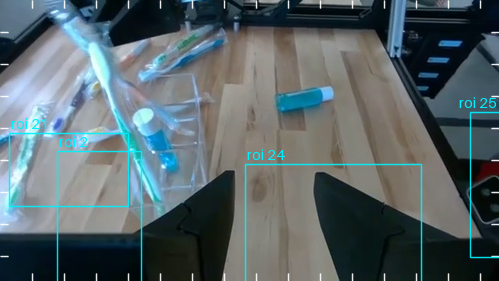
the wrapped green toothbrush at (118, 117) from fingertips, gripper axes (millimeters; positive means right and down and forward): (-125, -2, +114)
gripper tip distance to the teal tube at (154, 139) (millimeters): 198
